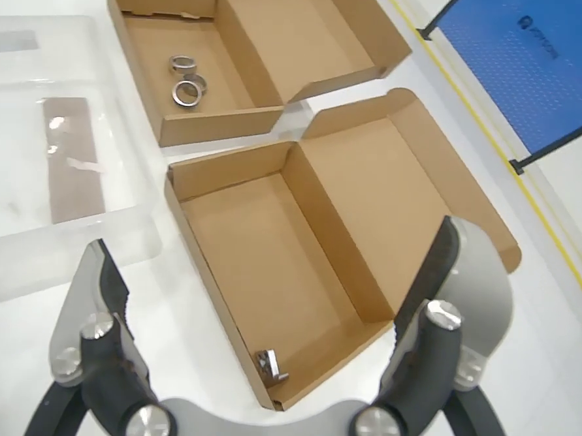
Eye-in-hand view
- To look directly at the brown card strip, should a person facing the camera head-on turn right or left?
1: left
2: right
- 2
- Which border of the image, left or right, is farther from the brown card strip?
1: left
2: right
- 2
